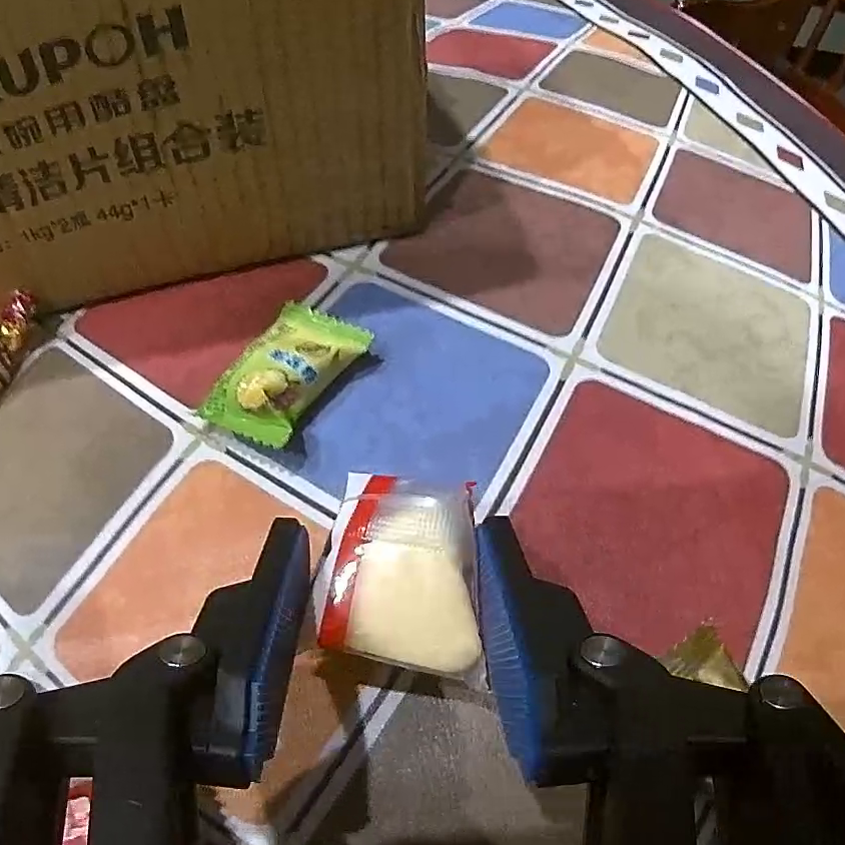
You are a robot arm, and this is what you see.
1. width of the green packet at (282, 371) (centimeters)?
Close to 2.3 centimeters.
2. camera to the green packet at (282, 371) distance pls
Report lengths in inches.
Estimated at 6.2 inches.
